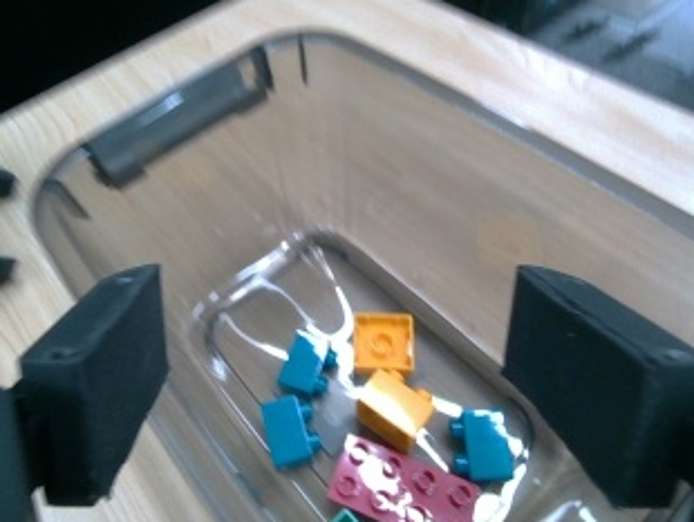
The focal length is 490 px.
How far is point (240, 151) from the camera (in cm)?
26.2
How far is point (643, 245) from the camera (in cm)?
16.5
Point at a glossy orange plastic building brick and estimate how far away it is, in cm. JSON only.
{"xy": [381, 328], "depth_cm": 26.8}
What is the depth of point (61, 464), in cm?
6.8
